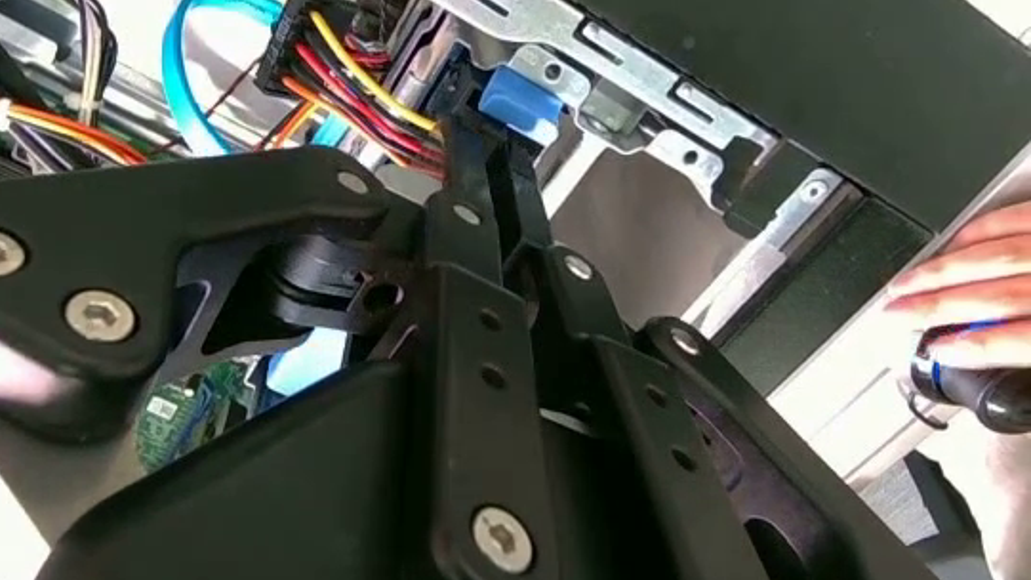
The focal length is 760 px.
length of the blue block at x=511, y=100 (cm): 1.6
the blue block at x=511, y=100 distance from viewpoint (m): 0.151
